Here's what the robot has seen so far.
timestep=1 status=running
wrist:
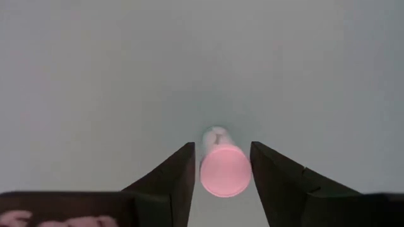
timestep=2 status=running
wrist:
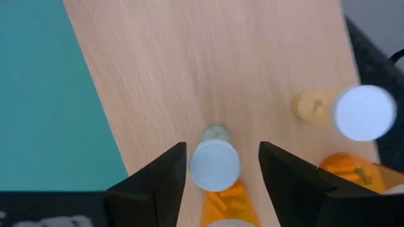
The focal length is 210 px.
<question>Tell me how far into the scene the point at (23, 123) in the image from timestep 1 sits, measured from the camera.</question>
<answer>approximately 0.152 m</answer>
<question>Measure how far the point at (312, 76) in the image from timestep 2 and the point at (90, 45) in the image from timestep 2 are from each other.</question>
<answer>approximately 0.172 m</answer>
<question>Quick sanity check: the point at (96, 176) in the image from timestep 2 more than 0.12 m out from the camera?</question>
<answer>yep</answer>
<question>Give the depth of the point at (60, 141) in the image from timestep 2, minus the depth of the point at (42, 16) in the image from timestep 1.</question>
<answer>0.042 m</answer>
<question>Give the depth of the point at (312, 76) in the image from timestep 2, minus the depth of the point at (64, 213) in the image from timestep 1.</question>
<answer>0.115 m</answer>
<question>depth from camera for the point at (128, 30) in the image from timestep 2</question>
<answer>approximately 0.156 m</answer>
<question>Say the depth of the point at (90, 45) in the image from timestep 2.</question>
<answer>approximately 0.159 m</answer>
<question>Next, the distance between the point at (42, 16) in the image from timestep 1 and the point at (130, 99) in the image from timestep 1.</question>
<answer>approximately 0.081 m</answer>
